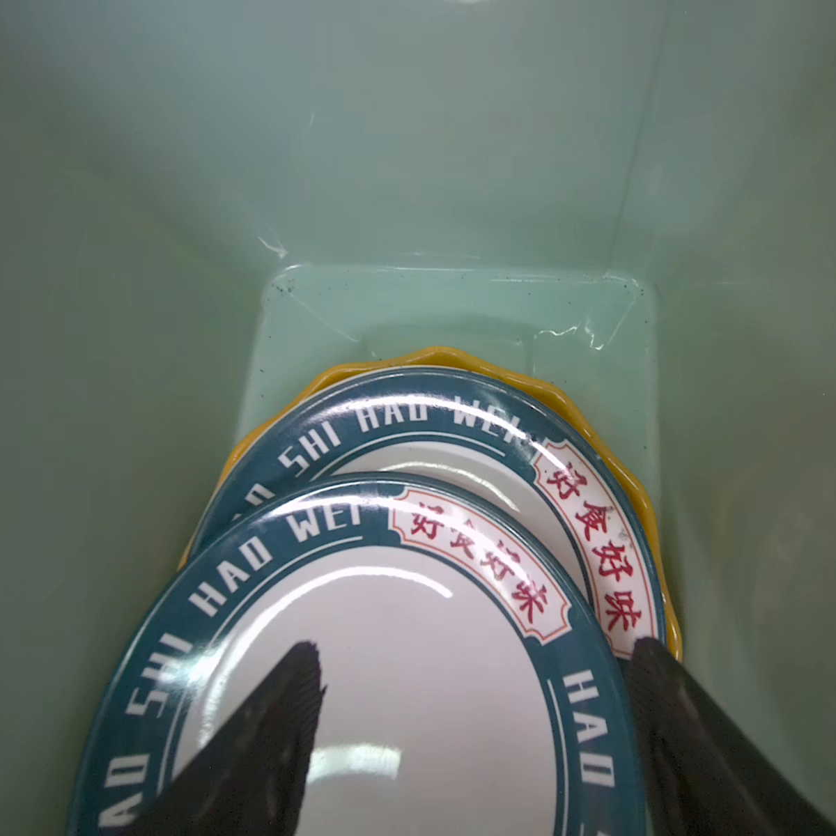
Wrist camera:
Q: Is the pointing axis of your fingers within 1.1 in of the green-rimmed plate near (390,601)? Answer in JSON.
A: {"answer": false}
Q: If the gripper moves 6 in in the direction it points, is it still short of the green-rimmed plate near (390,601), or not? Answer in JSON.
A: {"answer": false}
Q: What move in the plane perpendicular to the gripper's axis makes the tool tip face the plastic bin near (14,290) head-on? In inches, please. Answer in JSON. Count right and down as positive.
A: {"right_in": -5.2, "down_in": -2.1}
